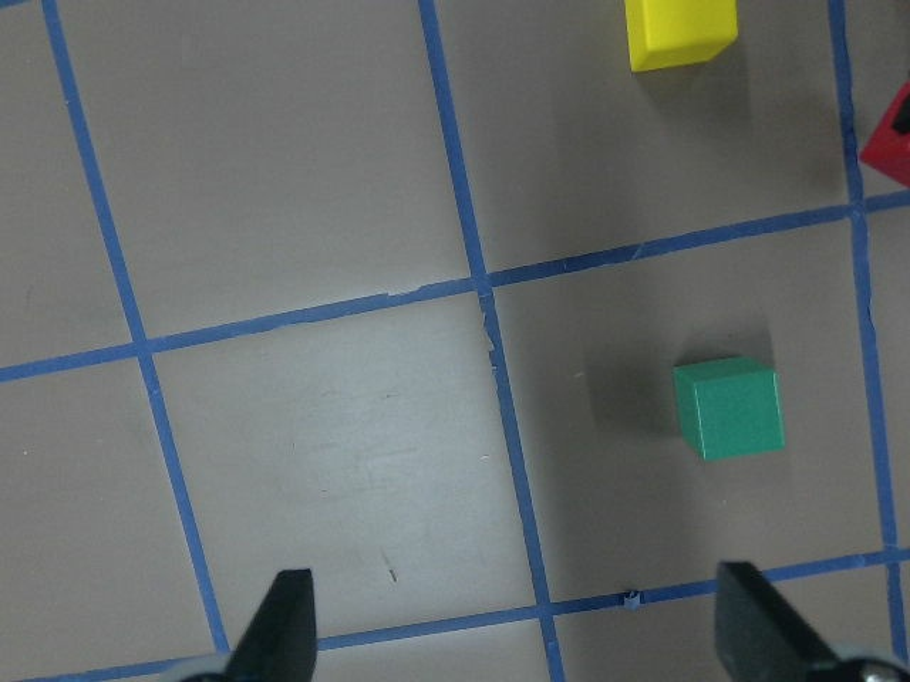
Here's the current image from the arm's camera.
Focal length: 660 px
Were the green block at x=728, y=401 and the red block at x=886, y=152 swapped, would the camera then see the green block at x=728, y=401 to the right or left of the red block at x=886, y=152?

right

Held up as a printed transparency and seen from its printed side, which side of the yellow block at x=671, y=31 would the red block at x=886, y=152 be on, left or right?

right

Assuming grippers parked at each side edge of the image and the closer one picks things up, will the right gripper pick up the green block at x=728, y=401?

yes

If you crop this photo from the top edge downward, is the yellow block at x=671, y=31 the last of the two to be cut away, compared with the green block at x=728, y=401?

no

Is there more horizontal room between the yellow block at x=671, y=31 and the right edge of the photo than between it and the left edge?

no

